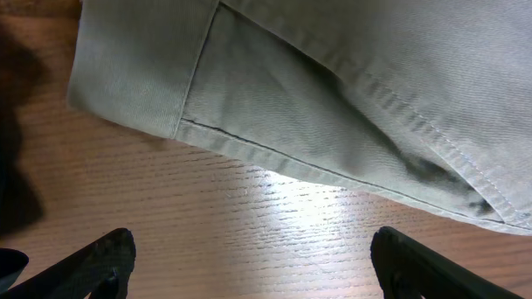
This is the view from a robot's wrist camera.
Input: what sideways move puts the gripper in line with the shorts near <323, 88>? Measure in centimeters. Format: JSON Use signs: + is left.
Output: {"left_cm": -2.7}
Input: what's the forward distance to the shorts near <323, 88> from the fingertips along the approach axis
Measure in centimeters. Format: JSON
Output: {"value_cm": 3.6}
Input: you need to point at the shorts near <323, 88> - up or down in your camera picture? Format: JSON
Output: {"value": "up"}
